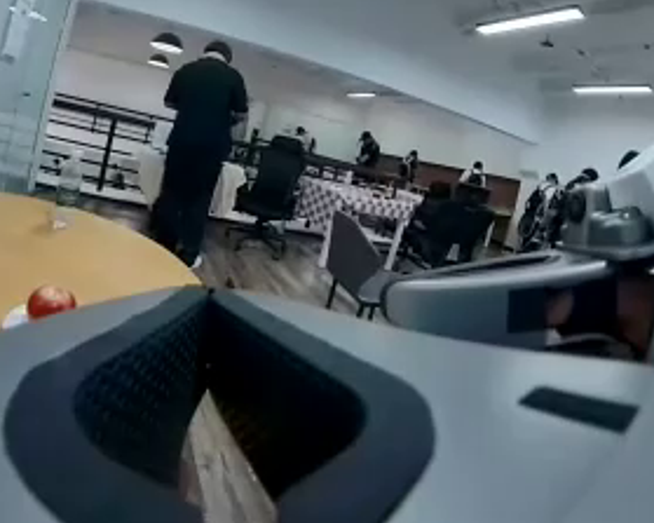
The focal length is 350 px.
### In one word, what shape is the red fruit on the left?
Round

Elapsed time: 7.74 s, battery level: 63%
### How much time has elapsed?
7.74 s

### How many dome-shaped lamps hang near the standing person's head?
Two lamps

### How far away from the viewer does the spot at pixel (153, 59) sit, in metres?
4.13 m

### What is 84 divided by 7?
It is 12

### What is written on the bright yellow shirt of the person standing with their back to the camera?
The shirt is black, not yellow

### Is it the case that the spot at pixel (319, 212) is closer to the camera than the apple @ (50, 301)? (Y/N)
N

